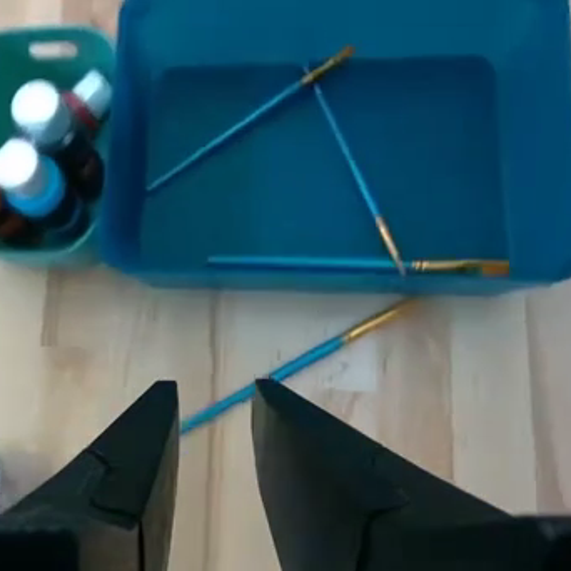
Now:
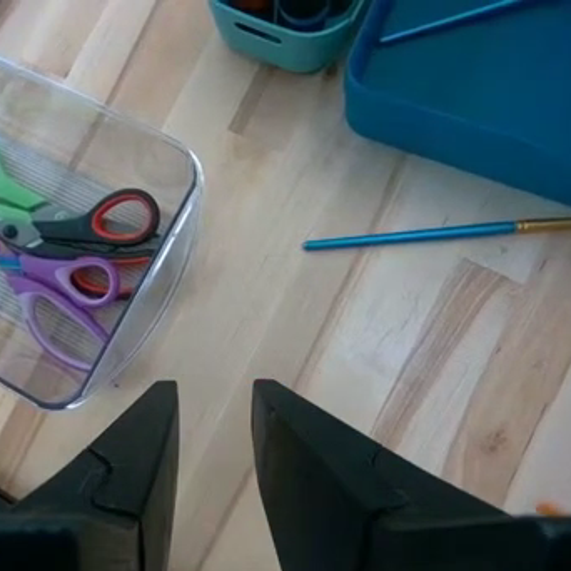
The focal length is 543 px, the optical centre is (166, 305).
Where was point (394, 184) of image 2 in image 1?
[217, 336]
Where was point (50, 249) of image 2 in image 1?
out of view
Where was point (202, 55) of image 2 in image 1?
out of view
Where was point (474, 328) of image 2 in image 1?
hidden
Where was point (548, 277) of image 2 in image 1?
[395, 375]
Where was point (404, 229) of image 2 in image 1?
[245, 381]
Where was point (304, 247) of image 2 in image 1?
hidden
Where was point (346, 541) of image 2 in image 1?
on the gripper
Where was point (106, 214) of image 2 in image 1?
out of view
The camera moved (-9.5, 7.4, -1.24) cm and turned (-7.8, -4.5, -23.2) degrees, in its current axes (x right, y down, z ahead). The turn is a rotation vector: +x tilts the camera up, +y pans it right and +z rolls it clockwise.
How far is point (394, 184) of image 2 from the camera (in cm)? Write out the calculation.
In image 1: (217, 336)
Lens distortion: small
Corrected for the turn = (217, 336) rotated by (7.8, 4.5, 23.2) degrees = (258, 290)
Disparity in x = 258 - 394 = -136 px
Pixels from centre = 258 - 166 = 92 px
Depth = (focal length * move right - pixels from centre * move ahead) / disparity = (543 * (-9.5) - 92 * (-1.24)) / (-136) = (-5158.5 - (-114.08)) / (-136) = -5044.42 / (-136) = 37.1 cm
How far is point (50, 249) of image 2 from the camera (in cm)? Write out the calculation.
In image 1: out of view, so can't triangulate
Depth ~ 37.3 cm
